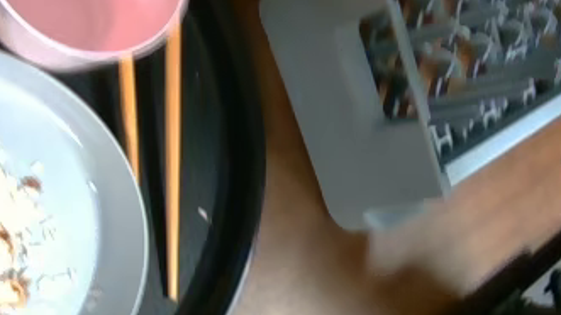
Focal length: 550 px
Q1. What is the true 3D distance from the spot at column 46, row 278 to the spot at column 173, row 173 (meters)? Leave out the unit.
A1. 0.08

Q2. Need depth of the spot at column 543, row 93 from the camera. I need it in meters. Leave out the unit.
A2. 0.40

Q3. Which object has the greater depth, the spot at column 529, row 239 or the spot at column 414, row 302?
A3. spot at column 529, row 239

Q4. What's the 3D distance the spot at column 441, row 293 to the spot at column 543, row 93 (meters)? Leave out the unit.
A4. 0.17

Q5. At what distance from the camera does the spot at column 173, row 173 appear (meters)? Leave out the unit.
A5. 0.31

